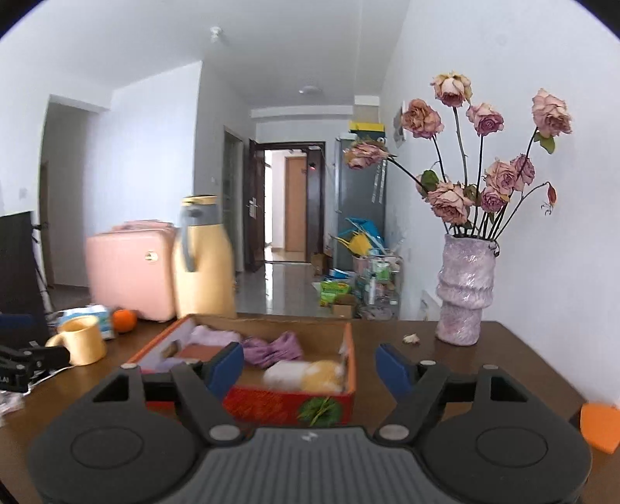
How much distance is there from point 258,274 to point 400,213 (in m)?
2.596

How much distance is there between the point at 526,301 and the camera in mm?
583

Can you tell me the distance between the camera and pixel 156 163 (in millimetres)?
2617

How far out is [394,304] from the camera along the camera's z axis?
2.192 meters

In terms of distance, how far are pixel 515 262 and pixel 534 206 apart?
6.79 inches

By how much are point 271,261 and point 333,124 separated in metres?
2.608

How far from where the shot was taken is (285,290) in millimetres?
3590

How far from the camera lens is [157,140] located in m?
2.556

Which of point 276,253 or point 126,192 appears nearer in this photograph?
point 126,192

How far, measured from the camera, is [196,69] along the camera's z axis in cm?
233.7

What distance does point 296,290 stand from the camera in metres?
3.587

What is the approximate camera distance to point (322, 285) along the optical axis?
298.2cm

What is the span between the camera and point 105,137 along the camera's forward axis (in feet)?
8.457

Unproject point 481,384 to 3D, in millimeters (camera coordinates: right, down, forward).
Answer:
(55, 34, 77)

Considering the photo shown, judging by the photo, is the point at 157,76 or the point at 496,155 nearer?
the point at 496,155

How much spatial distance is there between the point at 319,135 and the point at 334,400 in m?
4.790

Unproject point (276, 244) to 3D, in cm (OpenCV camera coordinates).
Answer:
(-63.8, -61.8, 527.3)

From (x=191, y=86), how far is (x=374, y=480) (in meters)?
3.387

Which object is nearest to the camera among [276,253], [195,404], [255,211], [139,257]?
[195,404]

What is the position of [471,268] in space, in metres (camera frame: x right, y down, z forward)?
(0.330, -0.018, 0.531)

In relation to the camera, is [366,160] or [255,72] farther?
[255,72]

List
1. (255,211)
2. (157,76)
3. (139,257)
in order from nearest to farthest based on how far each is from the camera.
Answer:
(139,257), (157,76), (255,211)

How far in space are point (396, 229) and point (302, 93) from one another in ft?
8.500
